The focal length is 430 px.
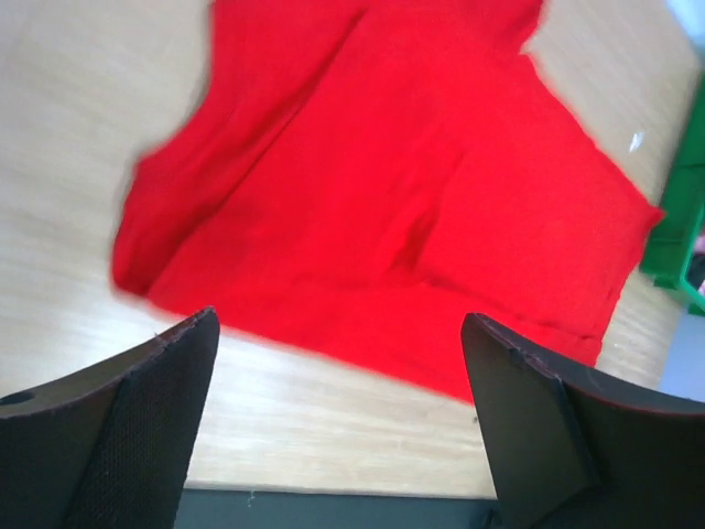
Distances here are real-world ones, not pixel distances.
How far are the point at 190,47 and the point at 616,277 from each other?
588mm

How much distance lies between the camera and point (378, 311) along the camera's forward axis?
1.273ft

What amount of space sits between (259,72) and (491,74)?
24.2 centimetres

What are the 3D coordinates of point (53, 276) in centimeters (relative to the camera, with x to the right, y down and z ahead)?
(-18.4, 0.6, 26.2)

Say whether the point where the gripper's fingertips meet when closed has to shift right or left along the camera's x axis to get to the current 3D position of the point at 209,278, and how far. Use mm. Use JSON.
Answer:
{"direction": "left", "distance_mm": 98}

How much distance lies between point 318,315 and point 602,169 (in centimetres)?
42.4

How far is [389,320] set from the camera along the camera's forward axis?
39.6 centimetres

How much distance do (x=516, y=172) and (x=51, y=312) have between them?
43.0 centimetres

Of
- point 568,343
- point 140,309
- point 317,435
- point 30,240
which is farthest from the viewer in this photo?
point 568,343

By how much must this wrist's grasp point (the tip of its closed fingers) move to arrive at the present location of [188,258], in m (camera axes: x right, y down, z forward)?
(-0.108, -0.024, 0.143)

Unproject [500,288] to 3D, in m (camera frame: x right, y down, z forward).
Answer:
(0.160, 0.023, 0.470)

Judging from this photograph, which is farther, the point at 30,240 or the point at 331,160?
the point at 331,160

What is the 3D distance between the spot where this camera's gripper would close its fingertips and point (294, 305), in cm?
20.2

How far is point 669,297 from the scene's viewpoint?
689mm

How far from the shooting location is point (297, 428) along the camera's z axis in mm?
367

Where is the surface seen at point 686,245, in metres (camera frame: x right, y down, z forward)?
(0.463, -0.030, 0.594)

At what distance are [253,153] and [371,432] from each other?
273 mm

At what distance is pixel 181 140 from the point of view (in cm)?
28.5

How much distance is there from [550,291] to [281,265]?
34.9 centimetres

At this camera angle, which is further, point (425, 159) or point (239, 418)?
point (425, 159)

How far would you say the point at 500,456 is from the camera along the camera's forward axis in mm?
114

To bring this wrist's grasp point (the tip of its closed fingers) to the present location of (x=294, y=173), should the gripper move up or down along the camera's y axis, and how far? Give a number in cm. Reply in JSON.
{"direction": "up", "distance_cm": 8.9}

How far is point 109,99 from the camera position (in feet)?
0.868

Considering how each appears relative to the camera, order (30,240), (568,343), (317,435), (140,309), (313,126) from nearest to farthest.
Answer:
(30,240)
(140,309)
(313,126)
(317,435)
(568,343)

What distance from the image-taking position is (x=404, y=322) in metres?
0.405

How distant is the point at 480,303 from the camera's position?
454 millimetres
